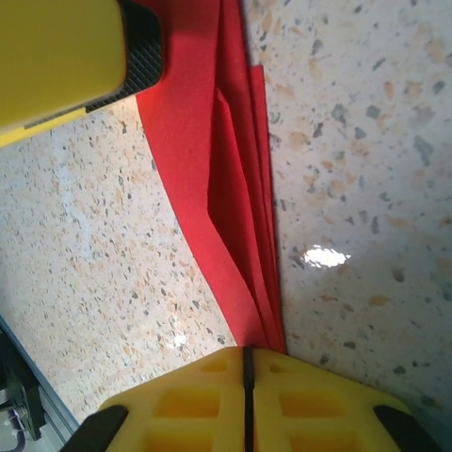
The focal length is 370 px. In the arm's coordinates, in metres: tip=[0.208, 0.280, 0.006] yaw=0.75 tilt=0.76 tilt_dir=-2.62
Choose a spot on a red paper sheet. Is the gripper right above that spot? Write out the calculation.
Red paper sheet: at (225, 180)
Spot straight below the gripper: (256, 362)
Error right in the image ≈ -0.006 m
Error up in the image ≈ 0.046 m
Image right, in the arm's axes = (cos(yaw), sin(yaw)) = (cos(0.75), sin(0.75)) = (0.732, 0.682)
Image up, in the arm's axes = (-sin(yaw), cos(yaw)) = (-0.682, 0.732)
Move = error right · image right + error up · image up = -0.006 · (0.732, 0.682) + 0.046 · (-0.682, 0.732) = (-0.036, 0.030) m
Target = tip + move = (0.208, 0.280) + (-0.036, 0.030) = (0.172, 0.310) m
Length of the move = √((-0.036)² + 0.030²) = 0.047 m
Lined up (within 0.02 m)? 0.047 ≥ 0.02, so no
